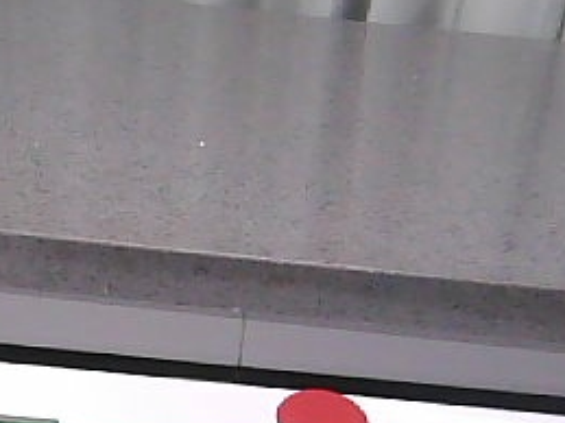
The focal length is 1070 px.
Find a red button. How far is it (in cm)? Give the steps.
Position in the image: (319, 419)
Edge pixels: (278, 421), (367, 421)
Span in the image = 367 − 278 = 89 px
Real span ≈ 3.6 cm
Depth = focal length × real span / span in the image = 1070 × 3.6 / 89 = 43.3 cm
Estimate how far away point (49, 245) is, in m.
0.661
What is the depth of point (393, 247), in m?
0.685
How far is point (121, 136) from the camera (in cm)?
82.1
